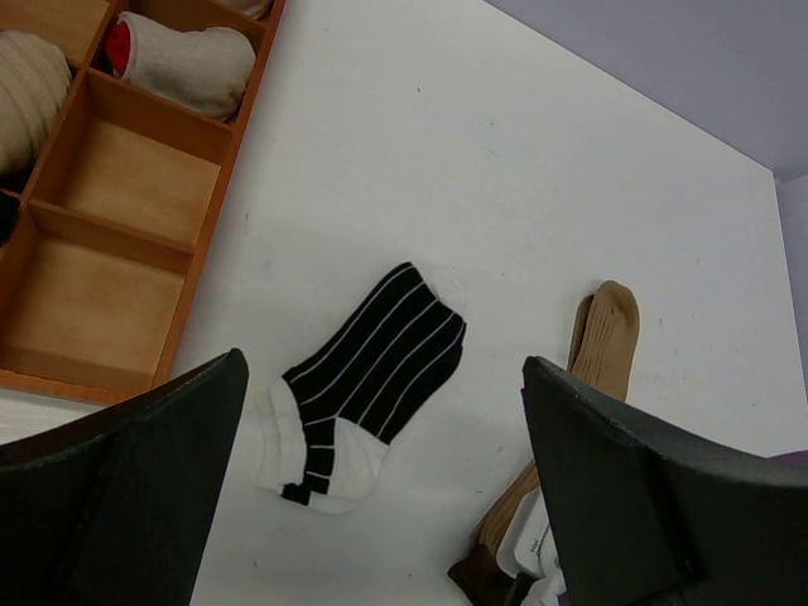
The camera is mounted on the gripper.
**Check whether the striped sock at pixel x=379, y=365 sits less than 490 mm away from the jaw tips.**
Yes.

